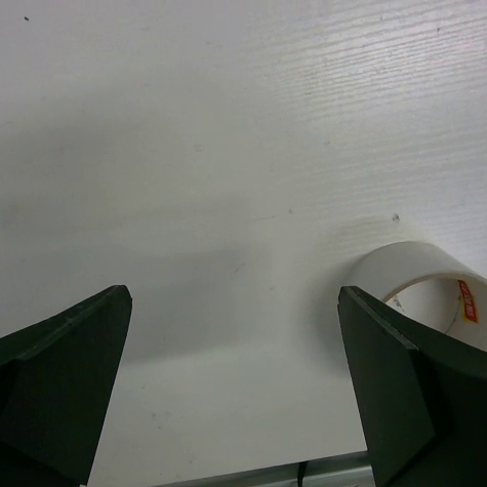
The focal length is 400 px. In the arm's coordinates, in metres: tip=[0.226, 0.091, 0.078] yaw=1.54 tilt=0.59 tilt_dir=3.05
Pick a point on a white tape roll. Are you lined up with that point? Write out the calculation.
White tape roll: pixel (437, 293)
Going straight down, the gripper lands at: (232, 238)
Gap right in the picture ≈ 0.125 m
Gap up in the picture ≈ -0.037 m
Picture right, in the arm's axes = (cos(yaw), sin(yaw)) = (cos(1.54), sin(1.54)) = (0.031, 1.000)
Picture up, in the arm's axes = (-sin(yaw), cos(yaw)) = (-1.000, 0.031)
Move = gap right × picture right + gap up × picture up = 0.125 × (0.031, 1.000) + (-0.037) × (-1.000, 0.031) = (0.041, 0.124) m
New position = tip + move = (0.226, 0.091) + (0.041, 0.124) = (0.267, 0.215) m
Distance to move = √(0.041² + 0.124²) = 0.131 m
Lined up (within 0.02 m)? 0.131 ≥ 0.02, so no
